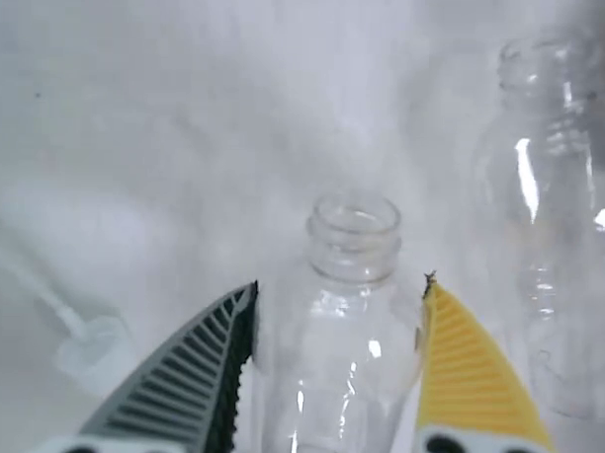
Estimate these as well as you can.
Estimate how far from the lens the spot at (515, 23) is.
11.1 cm

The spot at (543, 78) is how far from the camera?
11.9 cm

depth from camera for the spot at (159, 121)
12.2 cm

